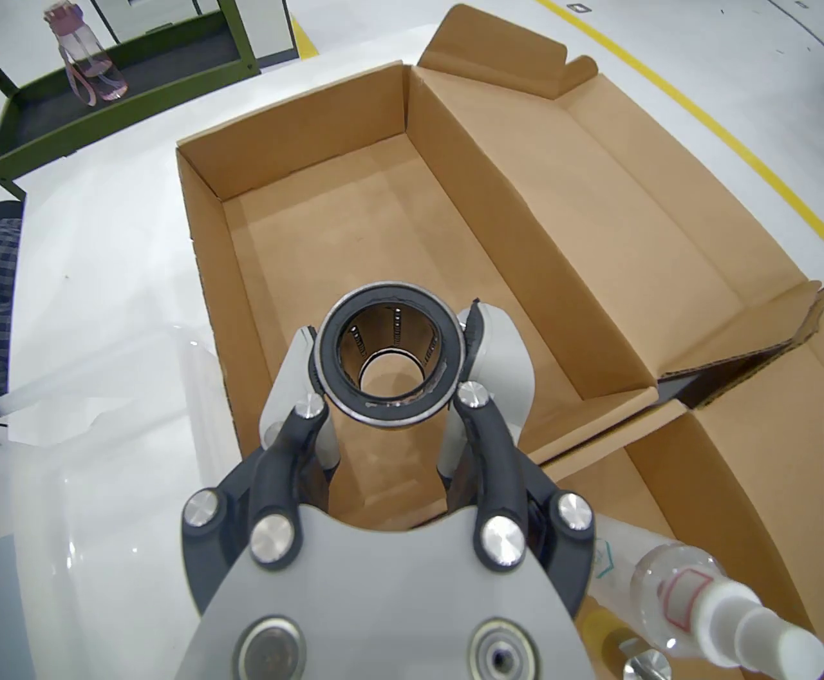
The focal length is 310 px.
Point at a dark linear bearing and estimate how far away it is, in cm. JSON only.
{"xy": [407, 308], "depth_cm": 11.5}
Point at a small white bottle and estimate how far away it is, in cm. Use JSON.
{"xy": [667, 588], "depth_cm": 8.9}
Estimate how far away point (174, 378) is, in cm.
19.1
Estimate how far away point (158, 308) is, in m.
0.271
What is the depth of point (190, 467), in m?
0.221
